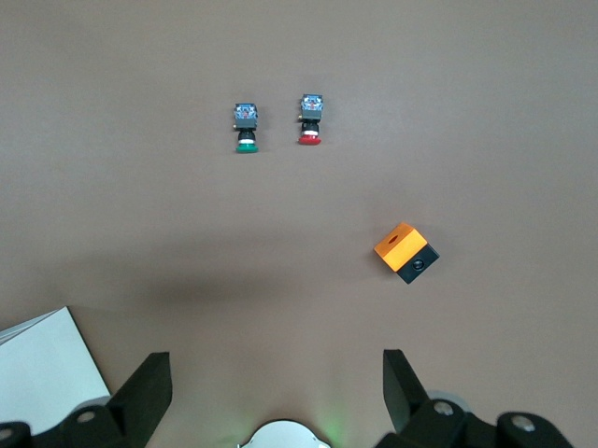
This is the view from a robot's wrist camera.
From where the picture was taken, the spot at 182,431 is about 0.728 m away.
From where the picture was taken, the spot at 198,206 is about 0.652 m away.
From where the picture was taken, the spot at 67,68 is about 0.611 m away.
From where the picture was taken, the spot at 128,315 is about 0.685 m away.
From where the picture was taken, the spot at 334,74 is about 0.615 m away.
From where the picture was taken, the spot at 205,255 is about 0.667 m away.
